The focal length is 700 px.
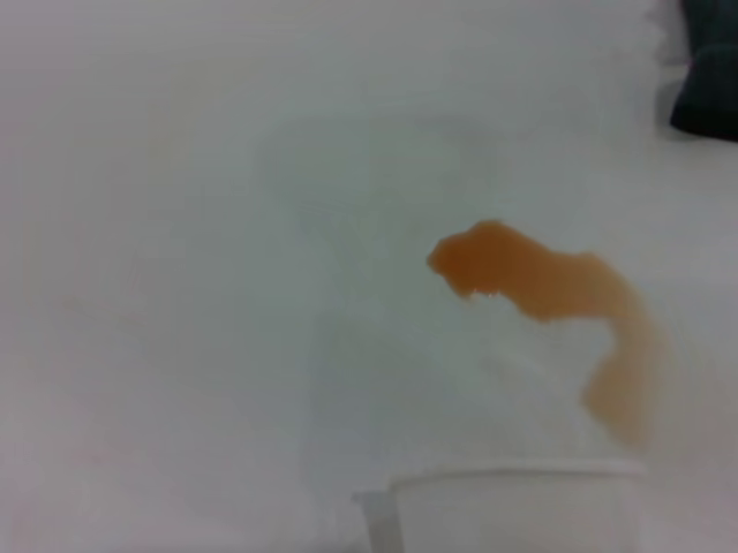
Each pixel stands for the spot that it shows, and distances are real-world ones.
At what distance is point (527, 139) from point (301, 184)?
0.102 metres

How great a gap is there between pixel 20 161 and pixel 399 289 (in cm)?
17.0

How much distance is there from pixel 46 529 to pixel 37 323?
2.99 inches

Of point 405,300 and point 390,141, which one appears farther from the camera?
point 390,141

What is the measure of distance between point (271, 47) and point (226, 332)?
149 millimetres

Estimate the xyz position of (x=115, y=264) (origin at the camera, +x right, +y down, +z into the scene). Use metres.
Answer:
(-0.096, -0.006, 0.277)

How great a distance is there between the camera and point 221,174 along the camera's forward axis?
299mm

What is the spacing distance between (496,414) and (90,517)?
140 mm

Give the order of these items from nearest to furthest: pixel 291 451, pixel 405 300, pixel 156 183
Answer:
pixel 291 451 → pixel 405 300 → pixel 156 183

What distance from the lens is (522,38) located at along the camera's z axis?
0.342 metres

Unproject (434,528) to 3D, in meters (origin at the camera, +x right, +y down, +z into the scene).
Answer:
(0.024, 0.081, 0.231)

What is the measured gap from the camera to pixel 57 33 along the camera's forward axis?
0.337 meters

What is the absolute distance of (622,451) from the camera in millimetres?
244

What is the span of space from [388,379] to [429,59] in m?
0.163

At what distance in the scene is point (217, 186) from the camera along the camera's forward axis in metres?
0.296

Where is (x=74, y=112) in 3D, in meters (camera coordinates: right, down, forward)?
(-0.127, -0.074, 0.314)

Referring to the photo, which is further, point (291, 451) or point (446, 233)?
point (446, 233)

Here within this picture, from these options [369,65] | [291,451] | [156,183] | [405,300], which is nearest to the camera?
[291,451]

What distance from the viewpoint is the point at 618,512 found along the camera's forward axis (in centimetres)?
23.5

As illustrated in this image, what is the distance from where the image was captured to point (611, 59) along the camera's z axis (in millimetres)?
336

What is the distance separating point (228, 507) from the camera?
23.3 centimetres

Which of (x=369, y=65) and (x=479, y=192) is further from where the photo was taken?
(x=369, y=65)

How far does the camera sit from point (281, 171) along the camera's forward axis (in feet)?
0.985
